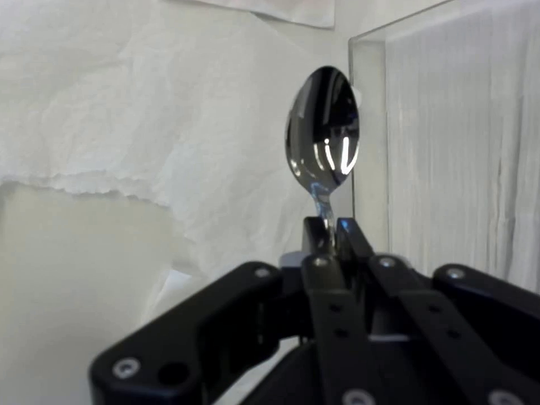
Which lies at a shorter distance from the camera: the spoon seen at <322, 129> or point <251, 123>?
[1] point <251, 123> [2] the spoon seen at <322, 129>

2

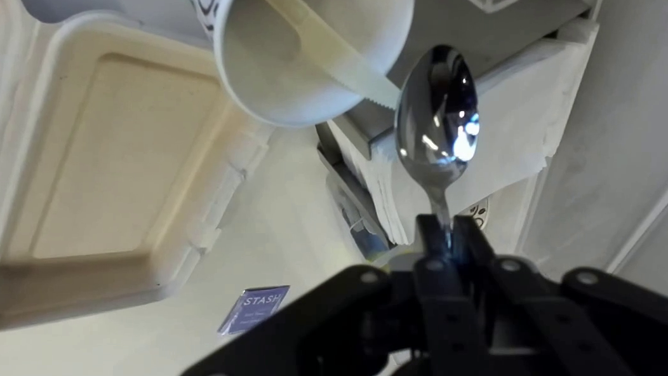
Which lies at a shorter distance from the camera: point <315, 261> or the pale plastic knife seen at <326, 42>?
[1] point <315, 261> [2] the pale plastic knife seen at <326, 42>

2

